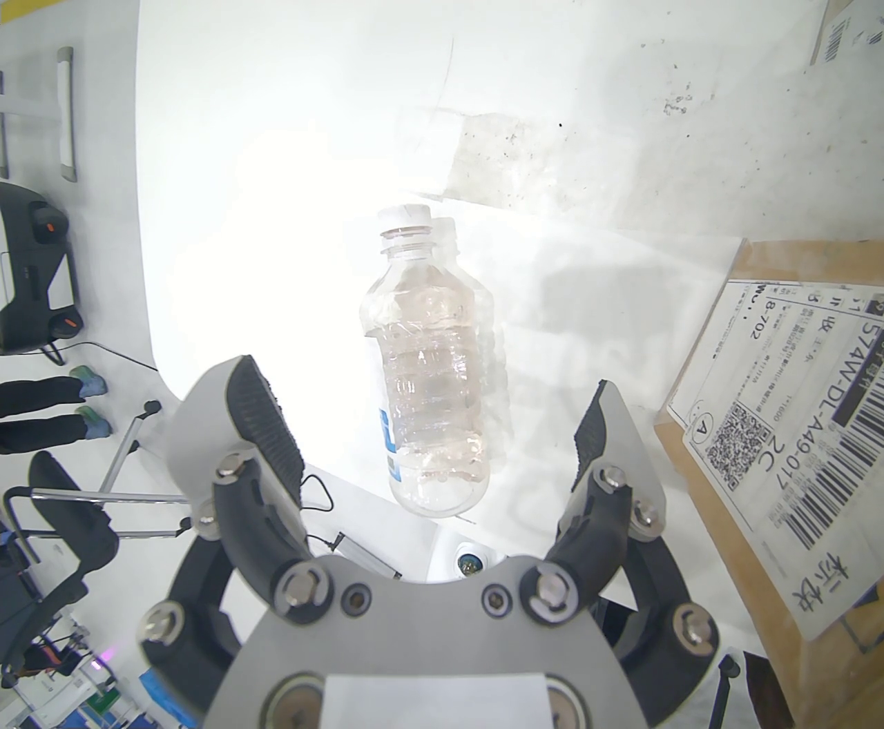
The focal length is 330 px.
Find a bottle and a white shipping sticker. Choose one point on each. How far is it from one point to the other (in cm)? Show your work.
Bottle: at (418, 312), depth: about 17.0 cm
White shipping sticker: at (781, 386), depth: about 10.4 cm
Difference in the image plane: about 13.0 cm
Depth difference = 17.0 - 10.4 = 6.6 cm
Straight-line distance = sqrt(difference in the image plane^2 + depth difference^2) = sqrt(13.0^2 + 6.6^2) = 14.6 cm
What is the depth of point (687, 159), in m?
0.154
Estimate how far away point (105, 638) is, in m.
2.594
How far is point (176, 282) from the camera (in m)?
0.302
